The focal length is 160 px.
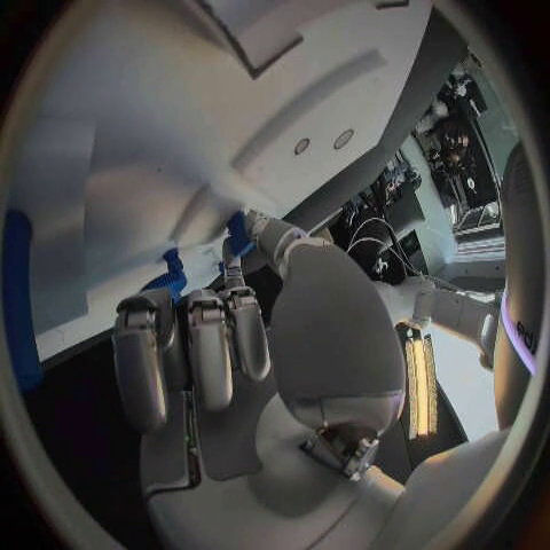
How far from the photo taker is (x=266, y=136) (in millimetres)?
74

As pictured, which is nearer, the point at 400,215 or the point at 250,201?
the point at 250,201

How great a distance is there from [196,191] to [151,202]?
28 millimetres

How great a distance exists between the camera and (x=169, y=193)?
6.9cm

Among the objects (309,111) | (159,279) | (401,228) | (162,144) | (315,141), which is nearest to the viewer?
(162,144)

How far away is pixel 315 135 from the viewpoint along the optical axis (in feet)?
0.287

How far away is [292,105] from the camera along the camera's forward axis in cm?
6.4

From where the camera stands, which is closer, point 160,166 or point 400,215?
point 160,166

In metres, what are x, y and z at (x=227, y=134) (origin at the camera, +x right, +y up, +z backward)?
(-0.021, 0.056, -0.063)

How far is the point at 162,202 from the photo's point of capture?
0.230ft

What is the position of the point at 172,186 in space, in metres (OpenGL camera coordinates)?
(-0.052, 0.038, -0.067)

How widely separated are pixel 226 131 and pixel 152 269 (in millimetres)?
118

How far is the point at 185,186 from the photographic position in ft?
0.241

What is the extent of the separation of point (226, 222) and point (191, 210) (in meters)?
0.044

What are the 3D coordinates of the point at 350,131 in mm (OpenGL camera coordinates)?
(68, 98, -100)

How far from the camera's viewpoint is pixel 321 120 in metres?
0.076

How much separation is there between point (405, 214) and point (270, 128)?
4.992 ft

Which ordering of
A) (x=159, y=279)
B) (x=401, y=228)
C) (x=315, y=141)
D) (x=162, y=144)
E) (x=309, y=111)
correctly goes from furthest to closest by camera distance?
1. (x=401, y=228)
2. (x=159, y=279)
3. (x=315, y=141)
4. (x=309, y=111)
5. (x=162, y=144)

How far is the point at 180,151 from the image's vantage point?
0.055 metres

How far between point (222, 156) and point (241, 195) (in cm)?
4.0

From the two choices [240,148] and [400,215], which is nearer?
[240,148]

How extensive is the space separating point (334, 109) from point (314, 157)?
1.80 inches

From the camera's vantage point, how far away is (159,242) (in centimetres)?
9.7
